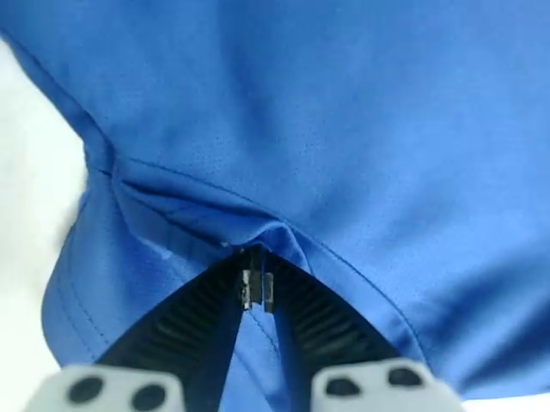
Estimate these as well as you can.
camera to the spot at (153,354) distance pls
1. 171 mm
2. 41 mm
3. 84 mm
3. 84 mm

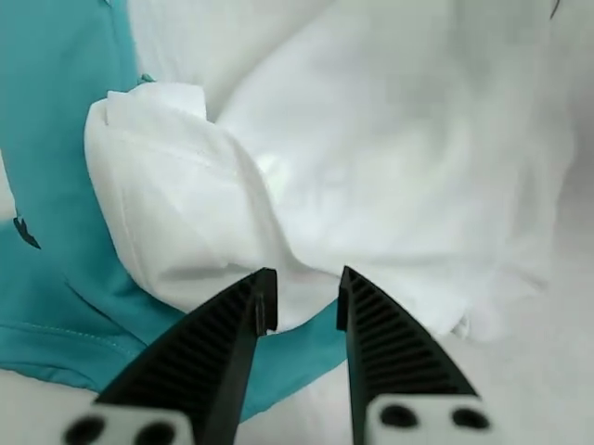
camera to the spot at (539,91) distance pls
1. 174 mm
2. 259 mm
1. 174 mm

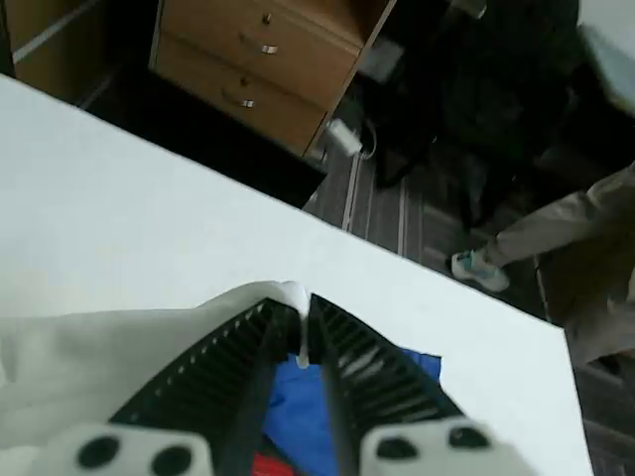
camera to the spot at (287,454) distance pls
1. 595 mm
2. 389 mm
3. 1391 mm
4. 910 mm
2. 389 mm

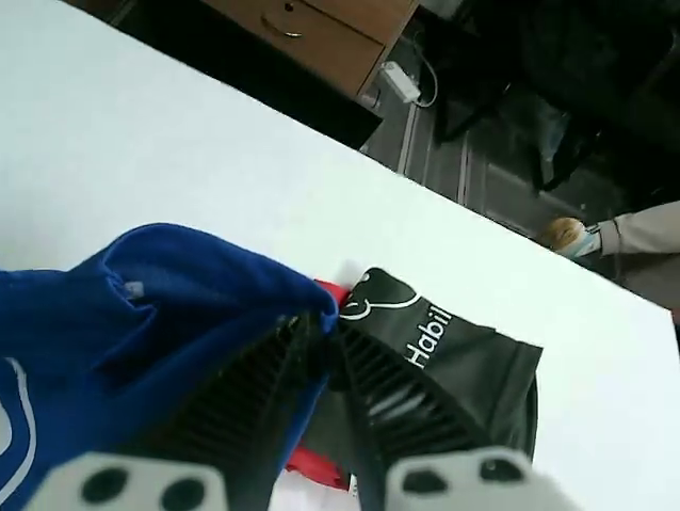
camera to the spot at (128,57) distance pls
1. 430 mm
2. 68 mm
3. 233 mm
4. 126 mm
1. 430 mm

